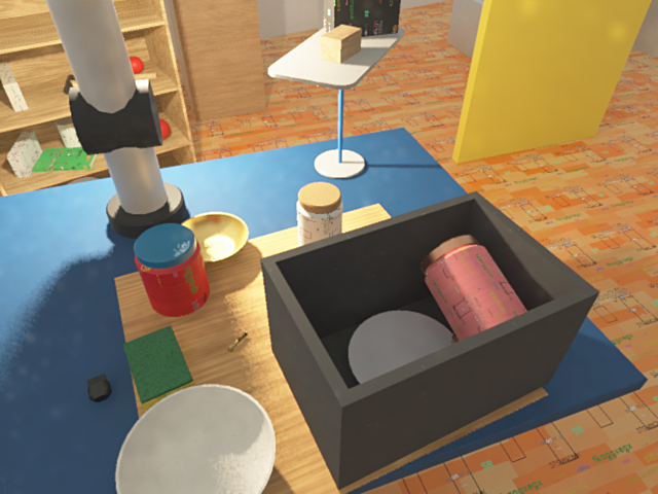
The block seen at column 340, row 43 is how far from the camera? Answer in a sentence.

Along the camera's viewing axis, the block seen at column 340, row 43 is 29.8 inches out.

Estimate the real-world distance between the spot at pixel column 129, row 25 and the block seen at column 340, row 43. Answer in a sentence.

The block seen at column 340, row 43 lies at a distance from the spot at pixel column 129, row 25 of about 42.0 inches.

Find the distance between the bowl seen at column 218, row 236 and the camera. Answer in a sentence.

From the lens, the bowl seen at column 218, row 236 is about 32.0 inches away.

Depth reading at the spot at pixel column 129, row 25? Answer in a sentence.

The depth of the spot at pixel column 129, row 25 is 59.5 inches.

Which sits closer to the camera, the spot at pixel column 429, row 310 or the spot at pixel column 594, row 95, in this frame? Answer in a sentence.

In the depth comparison of the spot at pixel column 429, row 310 and the spot at pixel column 594, row 95, the closer one is the spot at pixel column 429, row 310.

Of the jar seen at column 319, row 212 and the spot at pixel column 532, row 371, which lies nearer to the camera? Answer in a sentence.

Weighing the jar seen at column 319, row 212 against the spot at pixel column 532, row 371 for camera distance, the nearer is the spot at pixel column 532, row 371.

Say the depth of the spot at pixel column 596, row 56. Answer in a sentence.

From the viewpoint of this photo, the spot at pixel column 596, row 56 is 79.7 inches away.

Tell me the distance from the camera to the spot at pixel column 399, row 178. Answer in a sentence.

From the viewpoint of this photo, the spot at pixel column 399, row 178 is 37.7 inches away.

